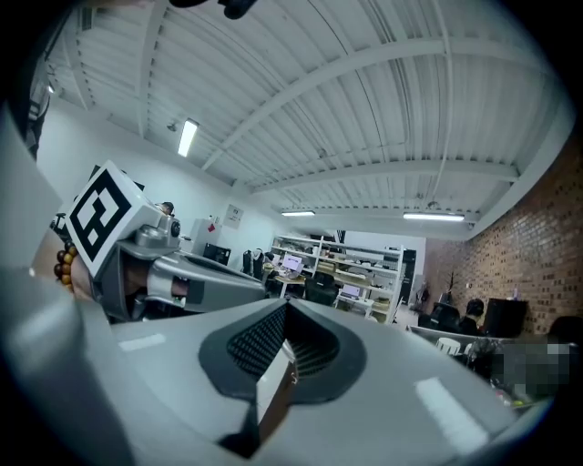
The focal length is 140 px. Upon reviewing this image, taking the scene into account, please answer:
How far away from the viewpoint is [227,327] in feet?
0.204

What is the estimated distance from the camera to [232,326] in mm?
64

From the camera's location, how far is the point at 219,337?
5.3cm

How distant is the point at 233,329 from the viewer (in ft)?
0.202

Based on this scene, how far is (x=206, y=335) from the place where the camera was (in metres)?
0.051

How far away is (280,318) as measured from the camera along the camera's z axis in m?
0.095

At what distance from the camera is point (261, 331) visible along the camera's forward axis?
0.074 m
